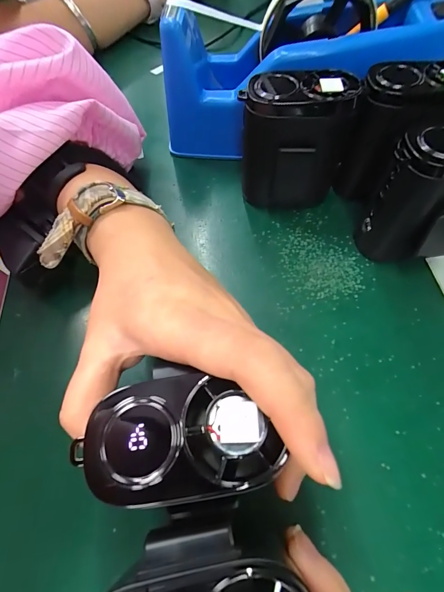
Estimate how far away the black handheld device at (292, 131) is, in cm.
21.7
